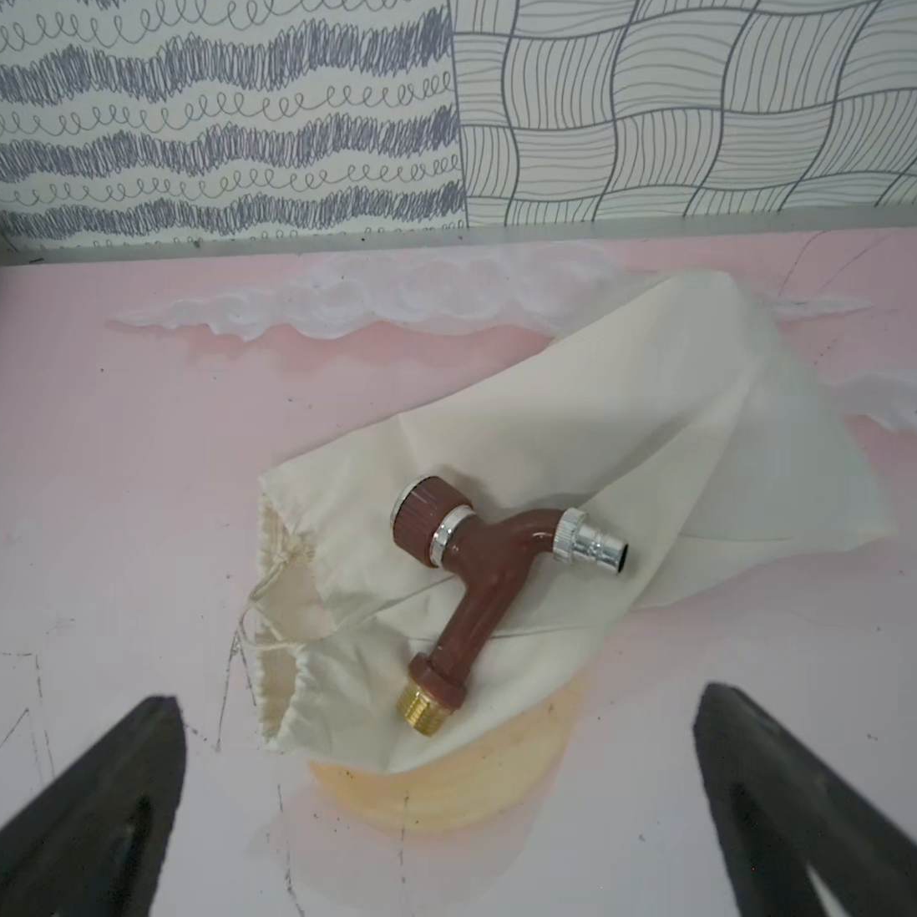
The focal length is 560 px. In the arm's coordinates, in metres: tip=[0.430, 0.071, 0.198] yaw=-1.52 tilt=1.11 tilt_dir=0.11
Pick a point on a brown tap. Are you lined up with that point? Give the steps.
Brown tap: at (490, 553)
Spot straight below the gripper: (483, 805)
Offset right in the picture ~ 0.008 m
Offset up in the picture ~ 0.088 m
Picture right, in the arm's axes = (cos(yaw), sin(yaw)) = (cos(-1.52), sin(-1.52)) = (0.051, -0.999)
Picture up, in the arm's axes = (-sin(yaw), cos(yaw)) = (0.999, 0.051)
Move = offset right * picture right + offset up * picture up = 0.008 * (0.051, -0.999) + 0.088 * (0.999, 0.051) = (0.088, -0.004) m
Goal = tip + move = (0.430, 0.071) + (0.088, -0.004) = (0.518, 0.067) m
Length of the move = sqrt(0.088**2 + (-0.004)**2) = 0.088 m
Lined up (within 0.02 m)? 0.088 >= 0.02, so no
